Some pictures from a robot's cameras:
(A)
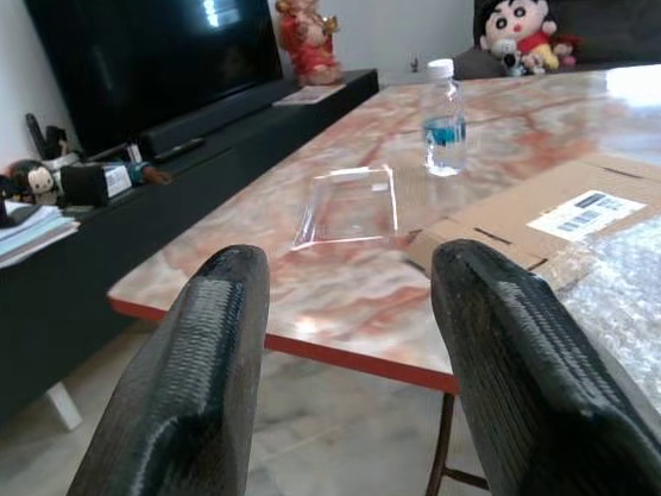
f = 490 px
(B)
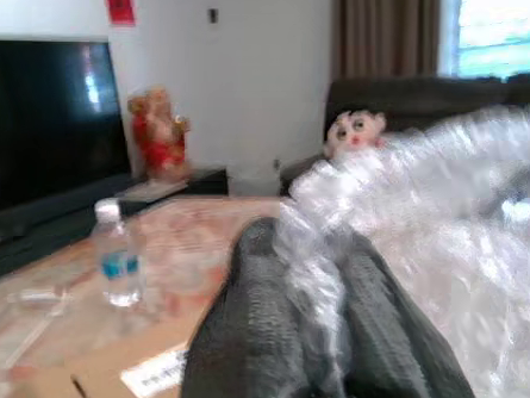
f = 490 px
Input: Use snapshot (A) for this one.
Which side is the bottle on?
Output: right
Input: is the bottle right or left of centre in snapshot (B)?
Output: left
